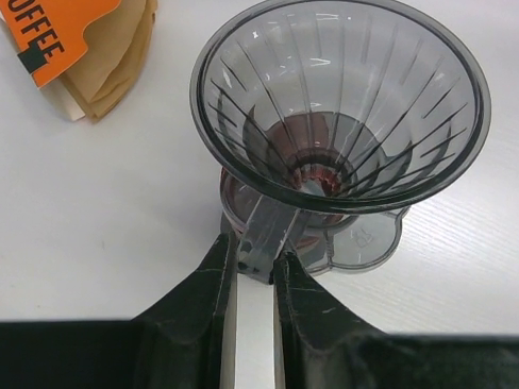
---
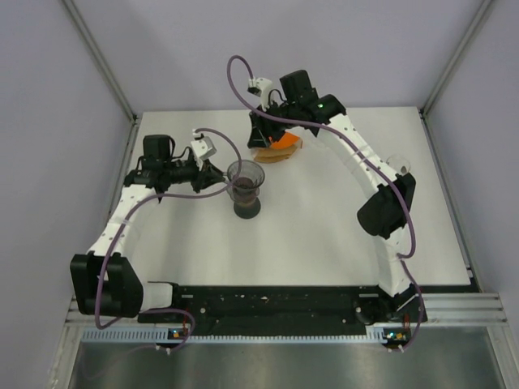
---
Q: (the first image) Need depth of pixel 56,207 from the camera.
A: 35.3 cm
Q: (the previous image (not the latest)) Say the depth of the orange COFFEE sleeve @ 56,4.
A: 34.6 cm
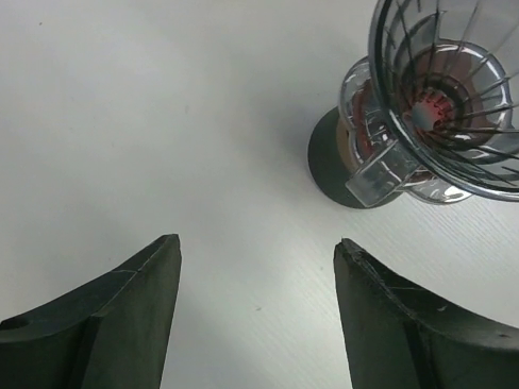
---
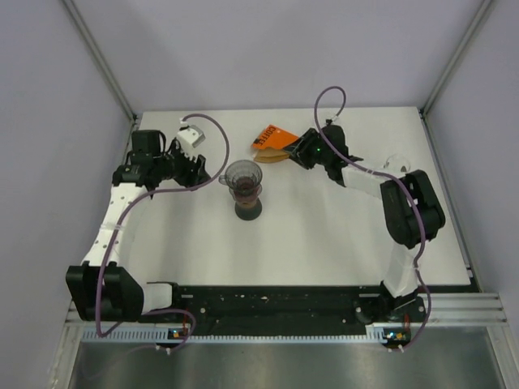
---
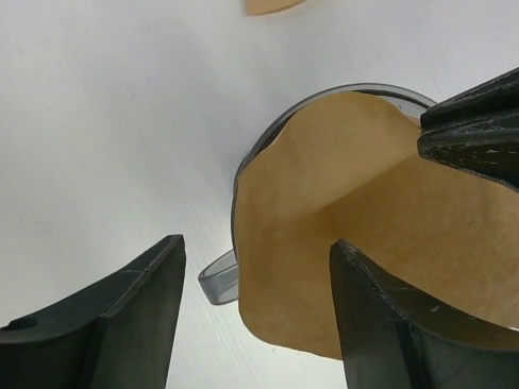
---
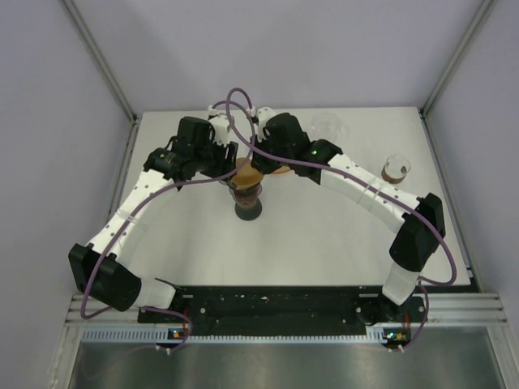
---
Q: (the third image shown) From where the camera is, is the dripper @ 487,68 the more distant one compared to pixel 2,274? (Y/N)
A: N
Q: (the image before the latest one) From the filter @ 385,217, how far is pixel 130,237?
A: 23.9 cm
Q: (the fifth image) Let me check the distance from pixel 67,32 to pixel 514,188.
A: 34.6 cm
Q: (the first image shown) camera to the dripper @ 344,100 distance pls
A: 19.4 cm
